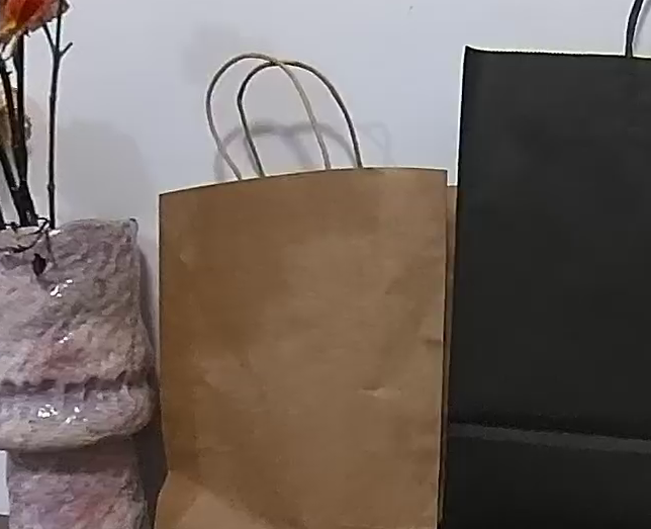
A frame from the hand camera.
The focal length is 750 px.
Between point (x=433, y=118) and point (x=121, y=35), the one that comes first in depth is point (x=433, y=118).
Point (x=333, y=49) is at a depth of 52.1 cm.
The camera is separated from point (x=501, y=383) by 37.5 cm.
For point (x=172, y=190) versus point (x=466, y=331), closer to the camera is point (x=466, y=331).
